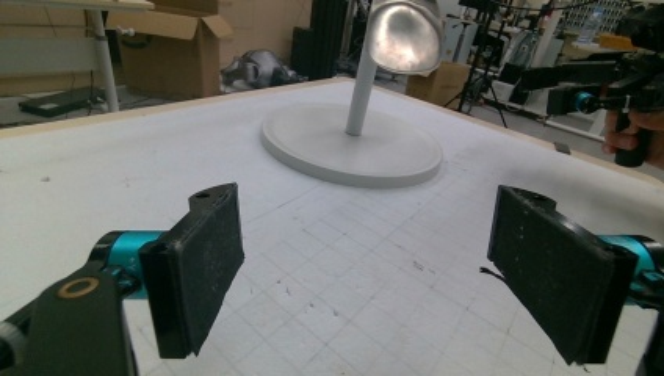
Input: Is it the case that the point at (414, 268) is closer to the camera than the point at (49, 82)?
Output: yes
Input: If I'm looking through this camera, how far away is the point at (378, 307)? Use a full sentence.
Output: The point at (378, 307) sits 19.8 centimeters from the camera.
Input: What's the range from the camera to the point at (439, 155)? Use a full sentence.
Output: The range from the camera to the point at (439, 155) is 37.6 centimeters.
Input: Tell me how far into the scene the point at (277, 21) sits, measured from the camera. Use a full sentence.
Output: The point at (277, 21) has a depth from the camera of 301.5 centimeters.
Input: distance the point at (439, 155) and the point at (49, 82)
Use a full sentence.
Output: In the real scene, the point at (439, 155) and the point at (49, 82) are separated by 230.4 centimeters, point to point.
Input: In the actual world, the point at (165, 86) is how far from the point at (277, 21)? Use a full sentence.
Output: The real-world distance between the point at (165, 86) and the point at (277, 21) is approximately 132.9 centimeters.
